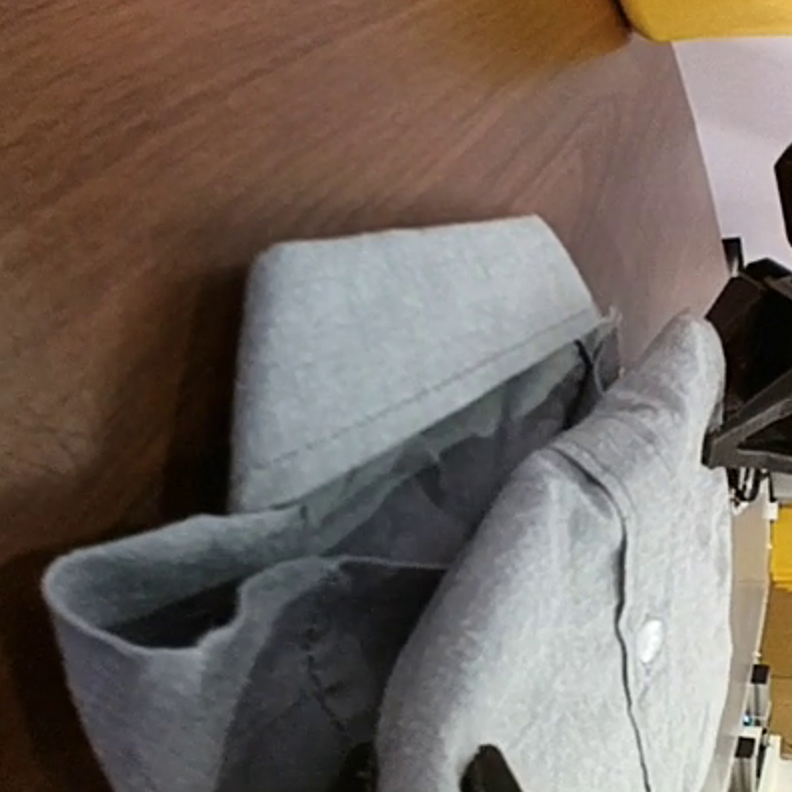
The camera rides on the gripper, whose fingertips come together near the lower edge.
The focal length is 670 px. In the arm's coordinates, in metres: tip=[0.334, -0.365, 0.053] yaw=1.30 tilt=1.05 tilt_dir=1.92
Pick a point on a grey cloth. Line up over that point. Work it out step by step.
Grey cloth: pixel (569, 645)
Where the gripper would land: (310, 736)
Error right in the picture ≈ 0.059 m
Error up in the picture ≈ 0.008 m
Picture right, in the arm's axes = (cos(yaw), sin(yaw)) = (cos(1.30), sin(1.30)) = (0.267, 0.964)
Picture up, in the arm's axes = (-sin(yaw), cos(yaw)) = (-0.964, 0.267)
Move = error right × picture right + error up × picture up = 0.059 × (0.267, 0.964) + 0.008 × (-0.964, 0.267) = (0.008, 0.059) m
New position = tip + move = (0.334, -0.365) + (0.008, 0.059) = (0.342, -0.306) m
Length of the move = √(0.008² + 0.059²) = 0.060 m
Lined up already (within 0.02 m)? 0.060 ≥ 0.02, so no
